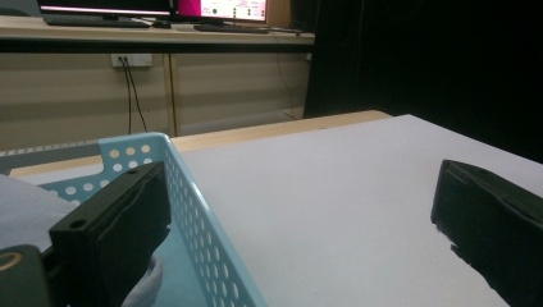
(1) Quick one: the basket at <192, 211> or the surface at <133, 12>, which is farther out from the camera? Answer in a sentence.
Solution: It would be the surface at <133, 12>.
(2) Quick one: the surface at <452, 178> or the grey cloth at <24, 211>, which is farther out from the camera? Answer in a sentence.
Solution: It would be the grey cloth at <24, 211>.
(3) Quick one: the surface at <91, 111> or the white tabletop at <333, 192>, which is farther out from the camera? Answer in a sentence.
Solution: It would be the surface at <91, 111>.
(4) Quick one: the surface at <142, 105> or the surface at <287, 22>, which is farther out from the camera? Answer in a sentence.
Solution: It would be the surface at <287, 22>.
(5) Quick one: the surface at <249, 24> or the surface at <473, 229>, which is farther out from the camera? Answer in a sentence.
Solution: It would be the surface at <249, 24>.
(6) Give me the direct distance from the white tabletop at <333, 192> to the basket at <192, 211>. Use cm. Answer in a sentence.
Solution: I get 21.5 cm.
